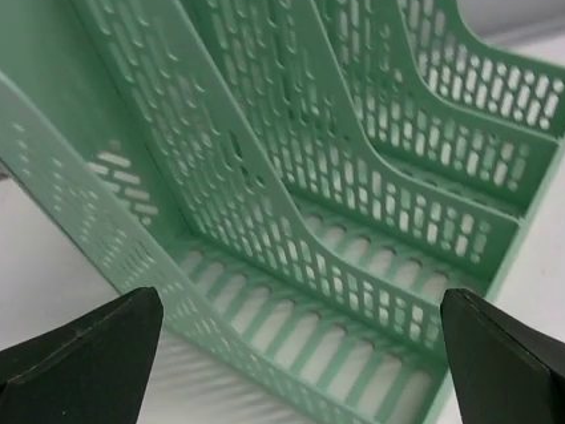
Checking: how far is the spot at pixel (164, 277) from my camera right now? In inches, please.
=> 11.2
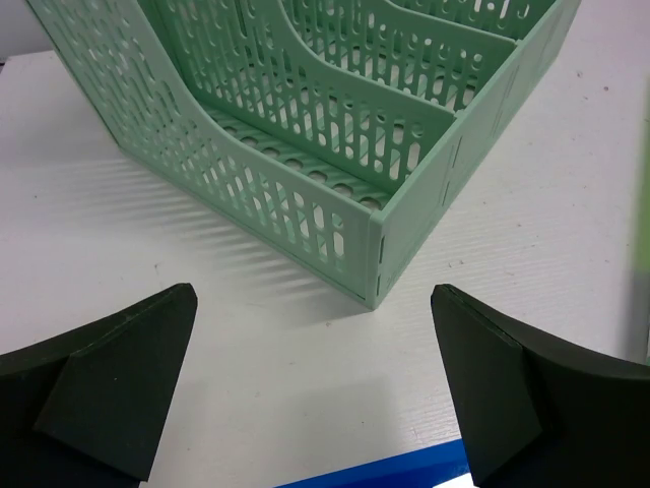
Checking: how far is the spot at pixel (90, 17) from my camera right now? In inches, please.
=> 7.8
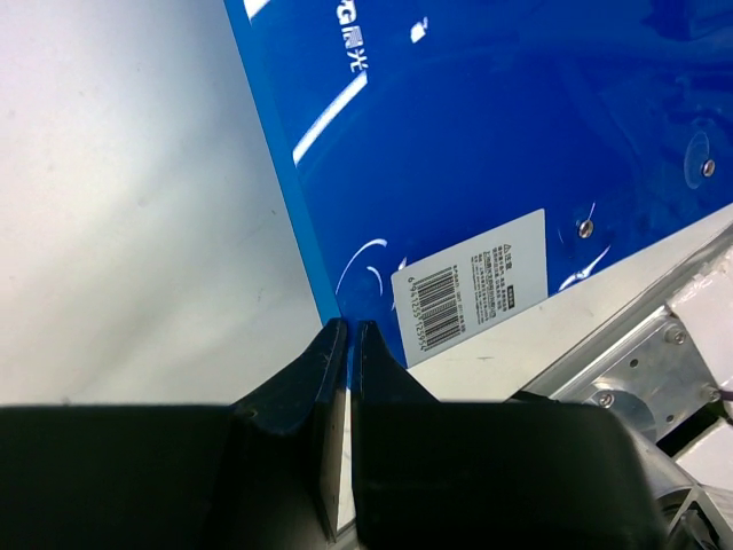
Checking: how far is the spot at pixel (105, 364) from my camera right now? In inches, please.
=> 9.2
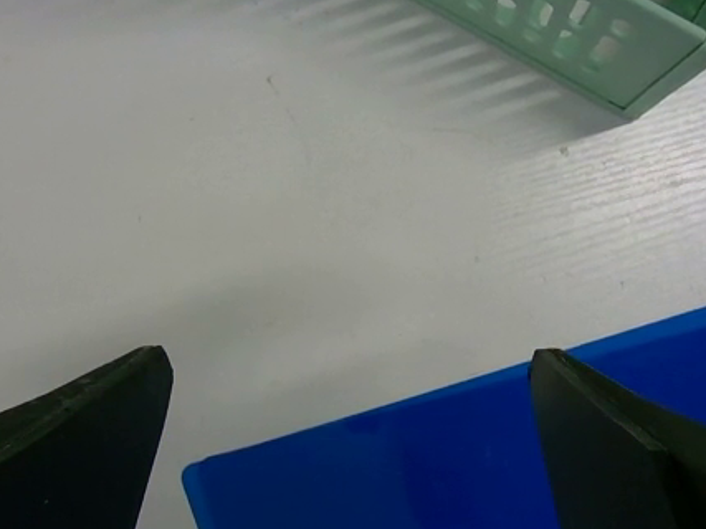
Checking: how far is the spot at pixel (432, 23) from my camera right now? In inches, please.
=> 10.4
